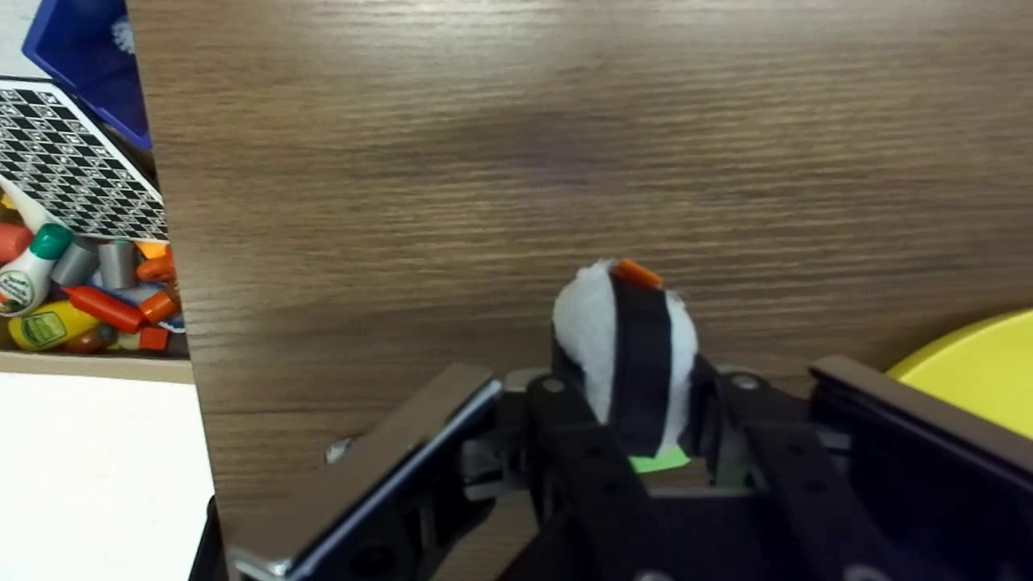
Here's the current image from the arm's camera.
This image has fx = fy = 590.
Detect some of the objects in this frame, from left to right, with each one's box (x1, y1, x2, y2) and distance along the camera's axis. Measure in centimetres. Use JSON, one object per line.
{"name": "cardboard box", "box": [0, 206, 194, 384], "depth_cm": 84.0}
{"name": "white toy bottle", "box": [0, 224, 73, 317], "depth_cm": 82.4}
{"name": "yellow toy bottle", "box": [8, 301, 100, 351], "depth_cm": 84.8}
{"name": "blue plastic bin", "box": [23, 0, 152, 150], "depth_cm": 58.7}
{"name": "green plastic object", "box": [29, 224, 73, 260], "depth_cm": 81.1}
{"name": "red toy bottle", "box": [64, 286, 148, 334], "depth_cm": 84.7}
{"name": "yellow plate", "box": [888, 310, 1033, 438], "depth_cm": 21.5}

